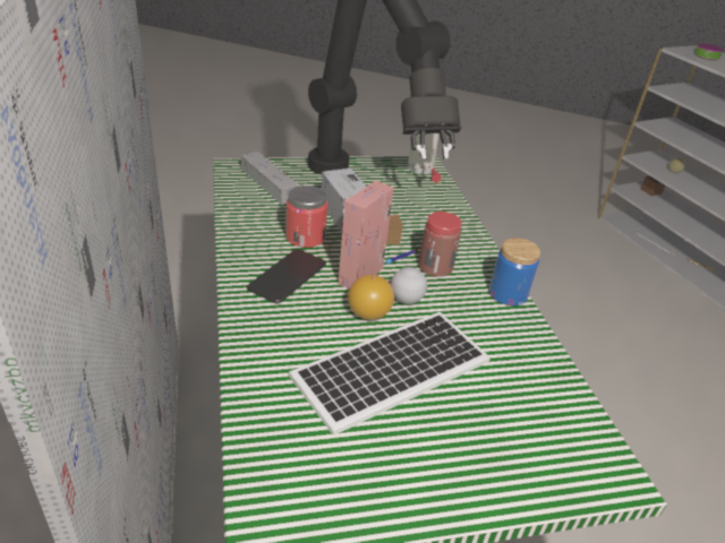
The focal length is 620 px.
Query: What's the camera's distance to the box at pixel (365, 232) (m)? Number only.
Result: 1.076
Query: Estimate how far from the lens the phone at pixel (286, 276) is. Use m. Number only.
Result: 1.148
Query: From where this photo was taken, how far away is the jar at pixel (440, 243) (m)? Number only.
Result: 1.150
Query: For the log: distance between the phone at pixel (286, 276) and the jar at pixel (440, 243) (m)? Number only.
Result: 0.292
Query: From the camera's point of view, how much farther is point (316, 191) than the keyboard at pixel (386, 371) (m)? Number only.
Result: 0.259
